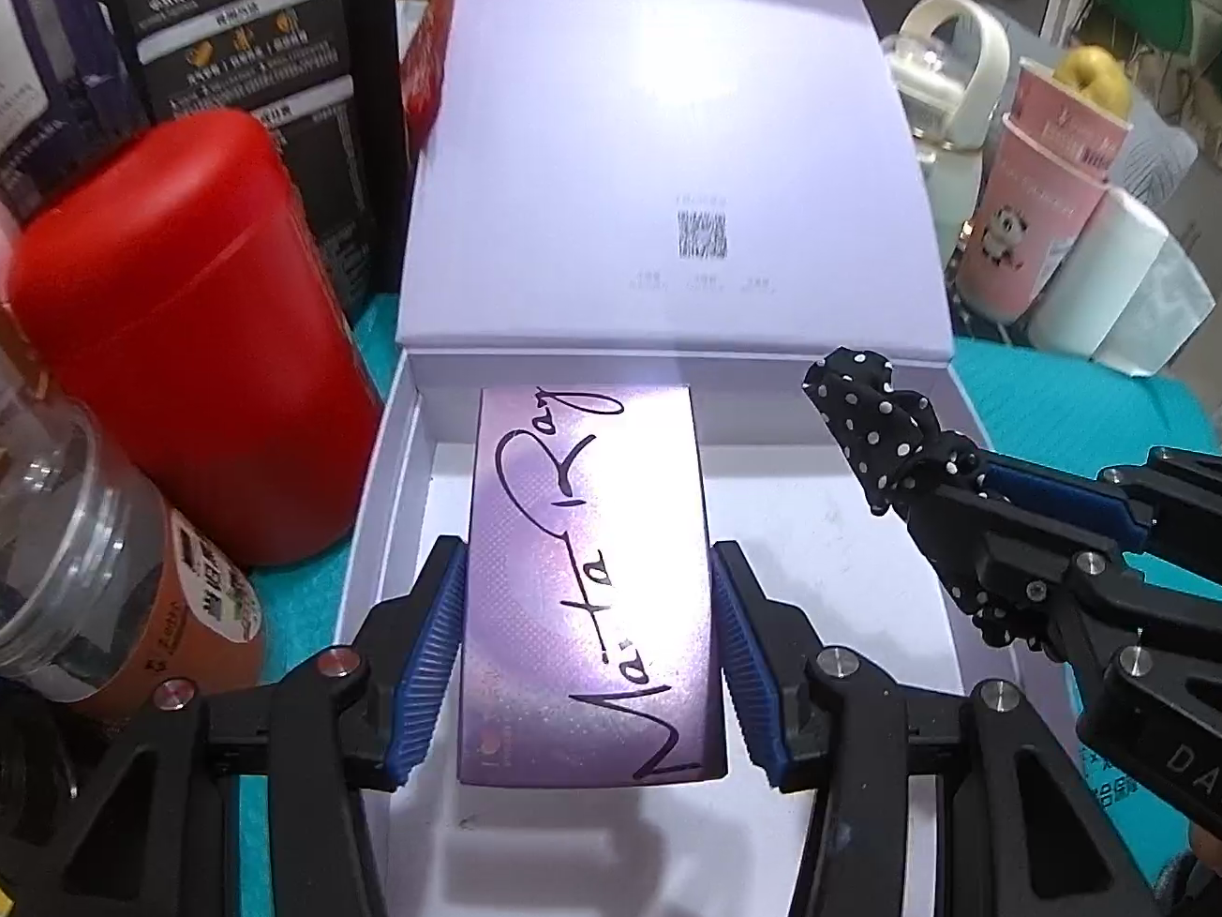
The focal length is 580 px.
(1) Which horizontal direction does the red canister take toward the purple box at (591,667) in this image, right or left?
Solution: right
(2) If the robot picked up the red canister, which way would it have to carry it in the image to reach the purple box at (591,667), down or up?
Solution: down
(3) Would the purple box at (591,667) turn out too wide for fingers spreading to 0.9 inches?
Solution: yes
